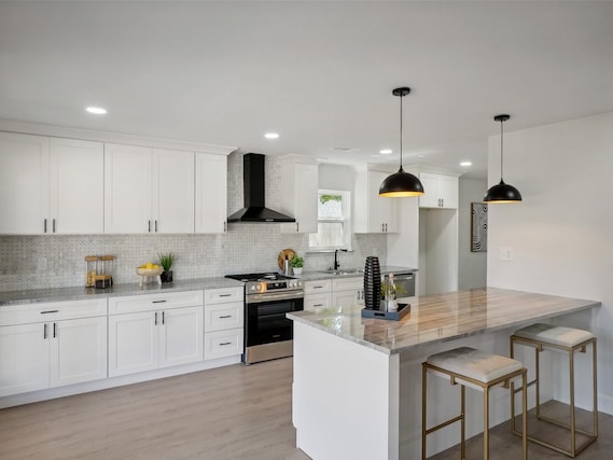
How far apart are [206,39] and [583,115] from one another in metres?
3.14

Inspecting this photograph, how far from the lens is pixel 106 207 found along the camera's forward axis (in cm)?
383

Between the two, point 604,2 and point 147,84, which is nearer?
point 604,2

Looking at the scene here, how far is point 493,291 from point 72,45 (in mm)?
3839

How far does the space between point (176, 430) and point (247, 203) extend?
2712mm

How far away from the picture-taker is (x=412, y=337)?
2.18m

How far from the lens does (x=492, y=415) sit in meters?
3.05

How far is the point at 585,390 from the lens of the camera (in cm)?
339

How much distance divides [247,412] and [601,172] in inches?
139

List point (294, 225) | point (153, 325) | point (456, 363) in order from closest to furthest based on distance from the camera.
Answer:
point (456, 363) → point (153, 325) → point (294, 225)

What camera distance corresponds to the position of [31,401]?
3319 millimetres

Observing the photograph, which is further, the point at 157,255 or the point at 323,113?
the point at 157,255

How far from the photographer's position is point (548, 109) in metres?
3.14

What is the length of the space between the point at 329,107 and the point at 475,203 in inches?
207

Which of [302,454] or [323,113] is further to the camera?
[323,113]

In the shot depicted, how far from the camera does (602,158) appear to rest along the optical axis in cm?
331

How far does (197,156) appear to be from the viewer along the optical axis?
14.3ft

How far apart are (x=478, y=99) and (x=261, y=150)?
8.34 ft

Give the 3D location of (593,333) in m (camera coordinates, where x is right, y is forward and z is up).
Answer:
(2.40, 3.37, -0.87)

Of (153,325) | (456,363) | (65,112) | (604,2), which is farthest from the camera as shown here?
(153,325)

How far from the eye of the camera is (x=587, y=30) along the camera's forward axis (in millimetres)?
1892

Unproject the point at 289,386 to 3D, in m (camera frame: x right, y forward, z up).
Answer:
(-0.17, 3.79, -1.52)

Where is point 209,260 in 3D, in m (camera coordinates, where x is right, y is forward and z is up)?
(-1.19, 4.75, -0.37)
